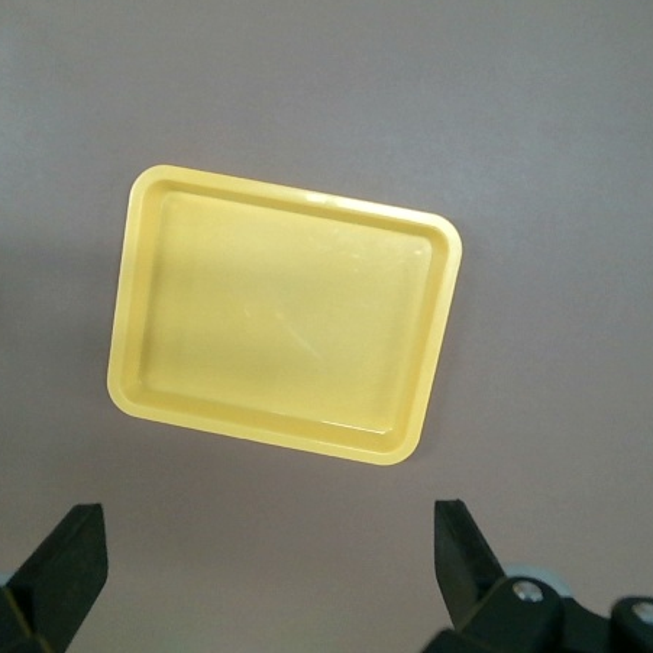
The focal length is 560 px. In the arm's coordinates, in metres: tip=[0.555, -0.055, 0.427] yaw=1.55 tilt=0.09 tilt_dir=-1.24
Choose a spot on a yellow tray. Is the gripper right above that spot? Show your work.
Yellow tray: at (283, 312)
Going straight down, the gripper lands at: (328, 304)
Offset right in the image ≈ -0.048 m
Offset up in the image ≈ -0.008 m
Image right, in the arm's axes = (cos(yaw), sin(yaw)) = (cos(1.55), sin(1.55)) = (0.021, 1.000)
Image up, in the arm's axes = (-sin(yaw), cos(yaw)) = (-1.000, 0.021)
Move = offset right × image right + offset up × image up = -0.048 × (0.021, 1.000) + (-0.008) × (-1.000, 0.021) = (0.007, -0.048) m
New position = tip + move = (0.555, -0.055) + (0.007, -0.048) = (0.562, -0.103) m
Distance to move = √(0.007² + (-0.048)²) = 0.049 m
Lined up (within 0.02 m)? 0.049 ≥ 0.02, so no
